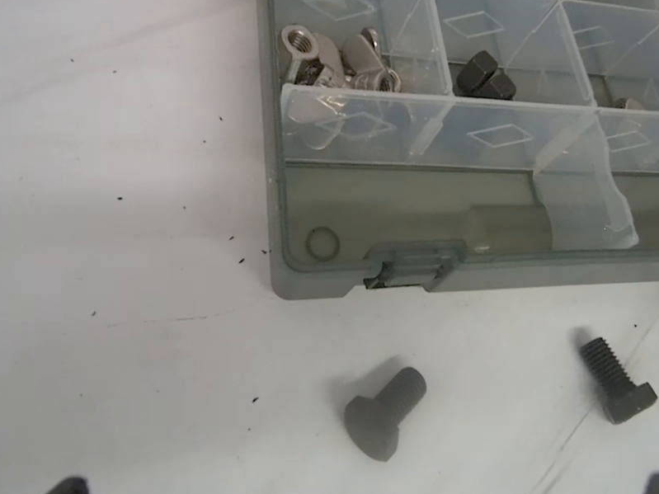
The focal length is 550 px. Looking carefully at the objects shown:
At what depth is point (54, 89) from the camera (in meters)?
0.251

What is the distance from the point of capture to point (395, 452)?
0.220m

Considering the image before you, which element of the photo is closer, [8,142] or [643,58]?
[8,142]

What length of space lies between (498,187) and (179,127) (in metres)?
0.162

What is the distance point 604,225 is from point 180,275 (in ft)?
0.608

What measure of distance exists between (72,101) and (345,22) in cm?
13.1

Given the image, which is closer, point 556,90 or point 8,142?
point 8,142

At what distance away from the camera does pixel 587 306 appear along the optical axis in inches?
10.92

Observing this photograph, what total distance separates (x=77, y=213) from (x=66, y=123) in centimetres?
4.1

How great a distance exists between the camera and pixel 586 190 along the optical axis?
0.823 feet

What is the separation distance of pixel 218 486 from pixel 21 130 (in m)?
0.158

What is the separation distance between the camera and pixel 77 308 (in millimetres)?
225

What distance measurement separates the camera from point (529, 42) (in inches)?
11.22

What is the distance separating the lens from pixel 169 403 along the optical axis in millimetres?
221

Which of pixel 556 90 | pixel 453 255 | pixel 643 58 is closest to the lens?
pixel 453 255

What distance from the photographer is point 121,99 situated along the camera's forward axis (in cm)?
25.7

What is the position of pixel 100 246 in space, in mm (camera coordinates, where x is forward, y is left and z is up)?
(234, 92, 2)

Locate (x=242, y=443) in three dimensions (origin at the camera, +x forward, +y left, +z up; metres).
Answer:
(0.222, 0.032, -0.068)

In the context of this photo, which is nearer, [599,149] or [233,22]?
[599,149]

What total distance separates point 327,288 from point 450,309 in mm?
68

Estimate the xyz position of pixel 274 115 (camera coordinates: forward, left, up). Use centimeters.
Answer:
(21.6, 2.1, 4.9)

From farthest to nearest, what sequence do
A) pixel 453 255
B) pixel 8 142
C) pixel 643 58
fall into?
pixel 643 58 → pixel 8 142 → pixel 453 255

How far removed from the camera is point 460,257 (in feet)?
0.705
